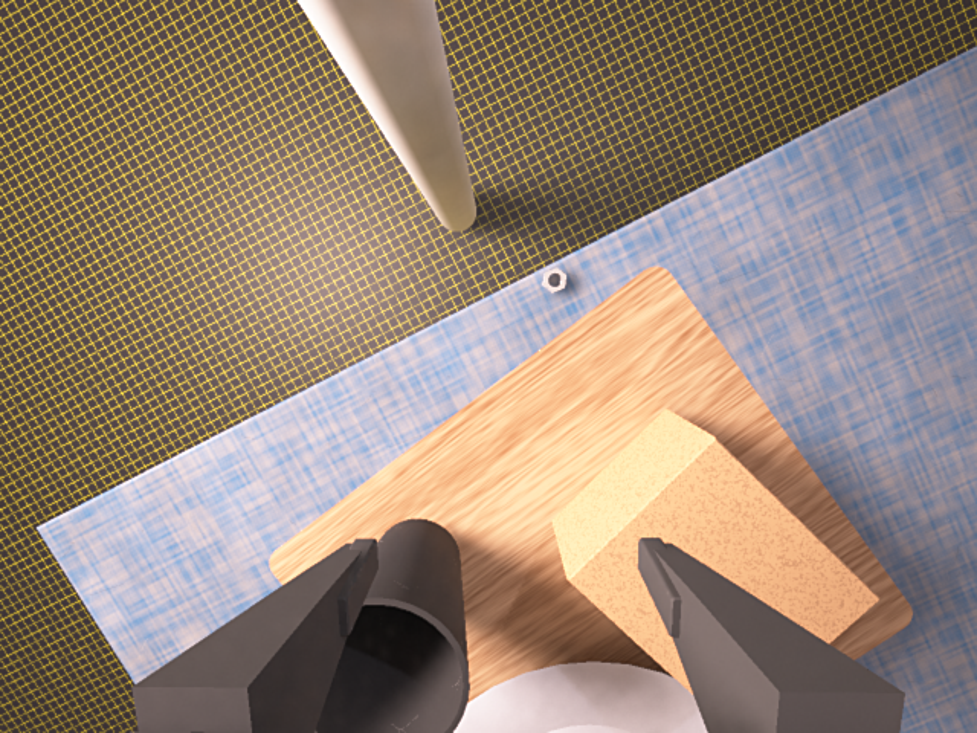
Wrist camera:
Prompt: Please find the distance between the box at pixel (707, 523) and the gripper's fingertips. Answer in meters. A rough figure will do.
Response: 0.14 m

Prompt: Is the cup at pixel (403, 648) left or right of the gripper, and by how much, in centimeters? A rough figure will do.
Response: Left by 6 cm

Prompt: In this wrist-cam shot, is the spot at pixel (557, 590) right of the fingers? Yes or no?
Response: Yes

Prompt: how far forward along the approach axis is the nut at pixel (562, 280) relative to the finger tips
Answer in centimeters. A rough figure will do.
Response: 16 cm

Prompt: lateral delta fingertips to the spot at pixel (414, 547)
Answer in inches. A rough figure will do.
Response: Left by 2 in

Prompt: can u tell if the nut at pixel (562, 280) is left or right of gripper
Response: Right

